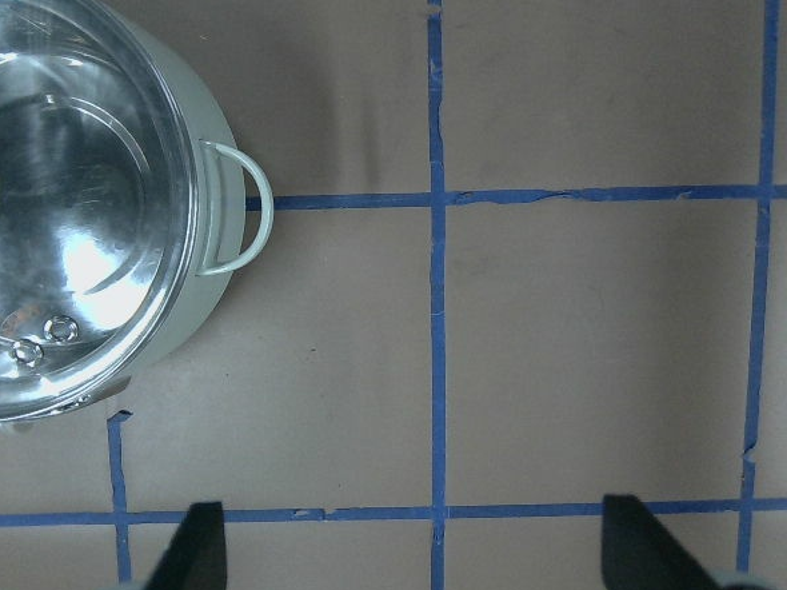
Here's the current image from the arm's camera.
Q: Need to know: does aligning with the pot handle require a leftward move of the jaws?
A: Yes
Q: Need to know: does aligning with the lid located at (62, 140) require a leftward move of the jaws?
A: Yes
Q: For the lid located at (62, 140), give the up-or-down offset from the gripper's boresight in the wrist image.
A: 12.6 centimeters up
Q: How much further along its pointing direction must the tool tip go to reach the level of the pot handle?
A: Roughly 18.3 centimeters
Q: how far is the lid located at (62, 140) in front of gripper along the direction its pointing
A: Roughly 26.2 centimeters
